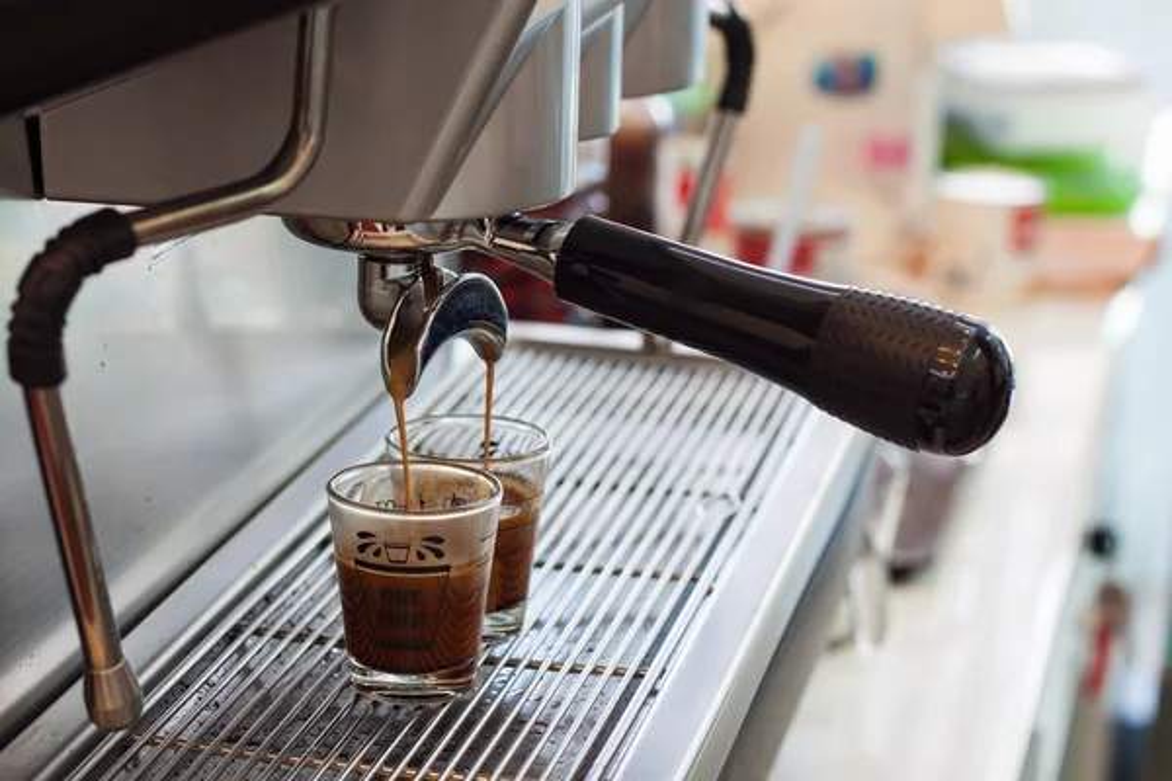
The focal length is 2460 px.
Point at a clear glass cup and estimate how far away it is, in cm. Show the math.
Position in the image: (413, 575)
Edge pixels: (413, 701), (415, 465)
Size in the image = √((415 - 413)² + (701 - 465)²) = 236 px
Real size ≈ 6.6 cm
Depth = focal length × real size / size in the image = 2460 × 6.6 / 236 = 68.8 cm
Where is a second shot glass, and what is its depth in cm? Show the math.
Position in the image: (514, 508)
Edge pixels: (467, 416), (522, 627)
Size in the image = √((522 - 467)² + (627 - 416)²) = 218 px
Real size ≈ 6.6 cm
Depth = focal length × real size / size in the image = 2460 × 6.6 / 218 = 74.5 cm
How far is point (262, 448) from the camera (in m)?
0.87
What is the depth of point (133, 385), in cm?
76.4
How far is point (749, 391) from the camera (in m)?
0.97
